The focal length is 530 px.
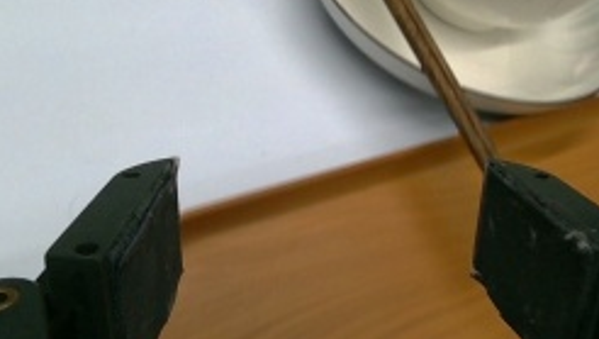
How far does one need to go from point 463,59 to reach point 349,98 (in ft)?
0.23

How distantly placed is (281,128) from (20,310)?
173 millimetres

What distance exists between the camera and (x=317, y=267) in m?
0.19

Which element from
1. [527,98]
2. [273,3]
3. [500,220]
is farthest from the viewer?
[273,3]

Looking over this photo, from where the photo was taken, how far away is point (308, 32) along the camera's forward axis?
0.889 feet

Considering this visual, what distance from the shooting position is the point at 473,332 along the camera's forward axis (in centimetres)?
19.2

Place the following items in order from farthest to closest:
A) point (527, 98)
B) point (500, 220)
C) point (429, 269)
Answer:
point (527, 98)
point (429, 269)
point (500, 220)

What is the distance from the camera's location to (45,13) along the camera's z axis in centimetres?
22.6

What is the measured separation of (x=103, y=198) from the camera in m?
0.09

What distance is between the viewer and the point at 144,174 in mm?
97

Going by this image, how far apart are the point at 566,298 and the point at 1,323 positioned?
0.08 m

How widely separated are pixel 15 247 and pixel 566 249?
16.2 centimetres

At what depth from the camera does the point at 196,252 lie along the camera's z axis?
184 mm

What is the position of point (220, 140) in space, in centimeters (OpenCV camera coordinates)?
(-3.3, -1.2, 22.1)

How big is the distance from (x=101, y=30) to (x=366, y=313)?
16.3 centimetres

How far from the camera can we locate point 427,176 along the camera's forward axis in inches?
8.97

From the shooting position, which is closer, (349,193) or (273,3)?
(349,193)

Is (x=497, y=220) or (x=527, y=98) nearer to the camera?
(x=497, y=220)

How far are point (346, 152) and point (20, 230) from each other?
0.13 metres

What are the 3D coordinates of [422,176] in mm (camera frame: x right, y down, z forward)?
(53, 3, 227)

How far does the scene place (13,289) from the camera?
0.231 ft

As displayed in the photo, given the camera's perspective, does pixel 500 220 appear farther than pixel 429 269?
No

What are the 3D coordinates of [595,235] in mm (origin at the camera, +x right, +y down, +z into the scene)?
(44, 10, 78)
